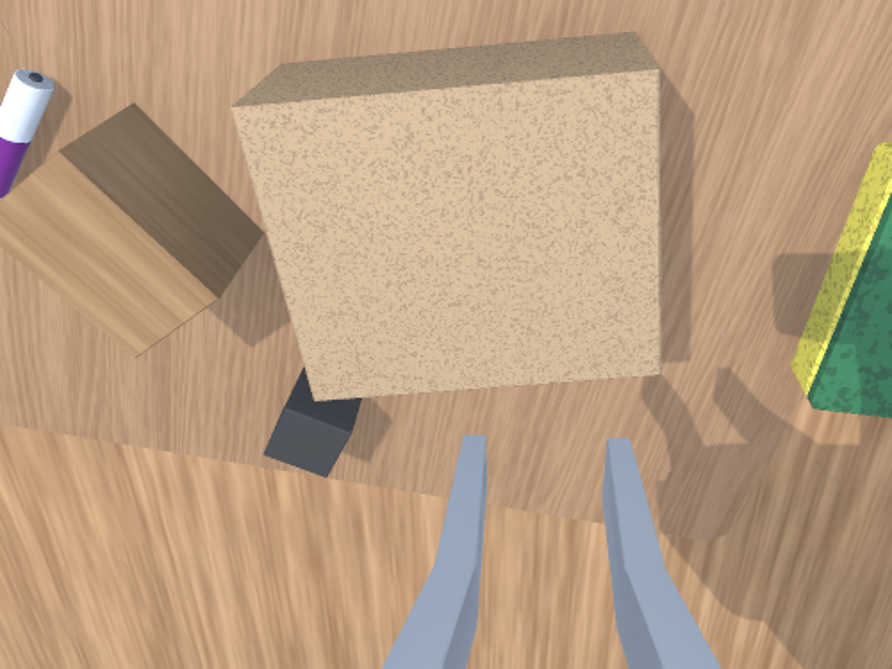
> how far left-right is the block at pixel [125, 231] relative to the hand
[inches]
left: 4.5 inches
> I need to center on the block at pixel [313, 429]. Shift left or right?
left
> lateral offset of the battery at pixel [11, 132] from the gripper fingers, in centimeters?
left: 16.1 centimeters
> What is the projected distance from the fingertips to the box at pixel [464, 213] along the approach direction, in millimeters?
approximately 79 millimeters
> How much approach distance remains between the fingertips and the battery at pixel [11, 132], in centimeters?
approximately 11.3 centimeters
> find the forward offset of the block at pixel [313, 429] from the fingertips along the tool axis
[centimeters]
approximately 10.1 centimeters
